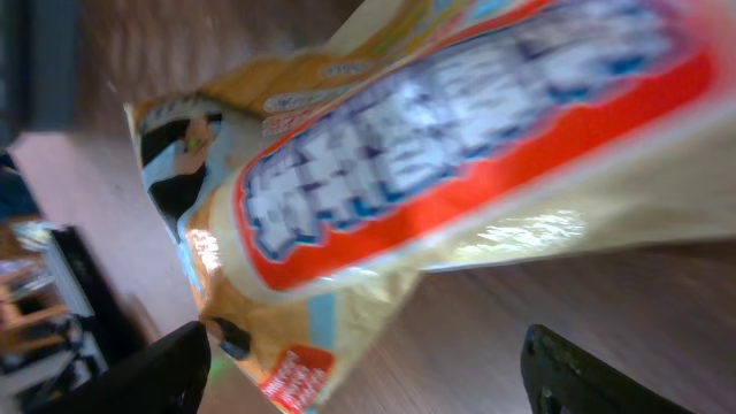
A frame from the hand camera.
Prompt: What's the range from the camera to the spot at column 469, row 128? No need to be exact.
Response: Estimated at 7 cm.

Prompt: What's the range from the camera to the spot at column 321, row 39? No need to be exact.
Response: Estimated at 15 cm.

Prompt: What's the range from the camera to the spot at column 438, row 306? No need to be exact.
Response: Estimated at 14 cm.

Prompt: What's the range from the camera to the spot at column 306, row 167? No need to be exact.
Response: Estimated at 9 cm.

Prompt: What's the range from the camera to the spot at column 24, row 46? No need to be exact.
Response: Estimated at 25 cm.

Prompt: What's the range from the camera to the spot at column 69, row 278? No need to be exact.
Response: Estimated at 36 cm.

